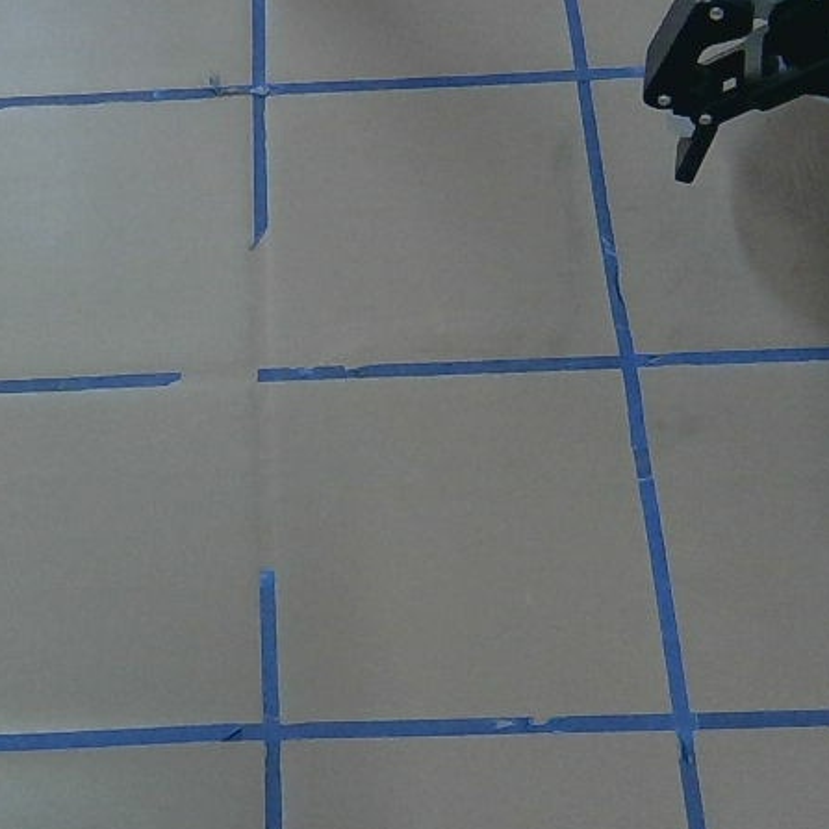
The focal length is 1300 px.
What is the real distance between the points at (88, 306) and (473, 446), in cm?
28.4
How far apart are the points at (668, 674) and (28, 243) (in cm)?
52.1
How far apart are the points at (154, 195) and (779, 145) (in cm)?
45.5
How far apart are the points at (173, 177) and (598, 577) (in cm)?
41.2
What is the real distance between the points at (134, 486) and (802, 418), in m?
0.442
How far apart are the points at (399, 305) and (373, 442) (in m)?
0.103
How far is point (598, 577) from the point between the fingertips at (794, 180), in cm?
33.3
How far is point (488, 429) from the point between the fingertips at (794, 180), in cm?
33.7
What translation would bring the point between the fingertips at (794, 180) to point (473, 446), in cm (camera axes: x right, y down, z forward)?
-8.1, 12.5, 30.4
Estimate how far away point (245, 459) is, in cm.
86.1
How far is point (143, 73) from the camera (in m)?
0.995
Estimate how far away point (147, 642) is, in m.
0.810
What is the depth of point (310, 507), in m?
0.841
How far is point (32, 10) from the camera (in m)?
1.030
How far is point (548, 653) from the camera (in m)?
0.796
